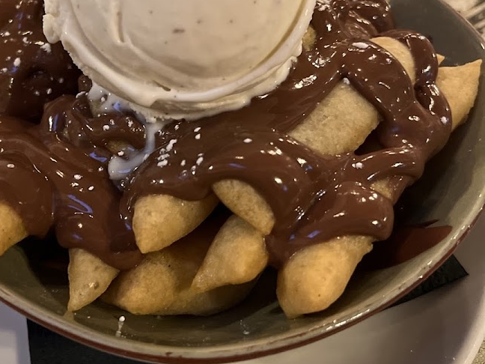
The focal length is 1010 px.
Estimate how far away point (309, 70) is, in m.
0.251
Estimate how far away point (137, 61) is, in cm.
24.6
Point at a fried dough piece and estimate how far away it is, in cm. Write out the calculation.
Location: (319, 136)
Edges: (234, 213), (410, 54)
Size in the image = √((410 − 234)² + (213 − 54)²) = 237 px
True size ≈ 5.7 cm
Depth = focal length × true size ÷ size in the image = 1010 × 5.7 ÷ 237 = 24.3 cm
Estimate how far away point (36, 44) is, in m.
0.276
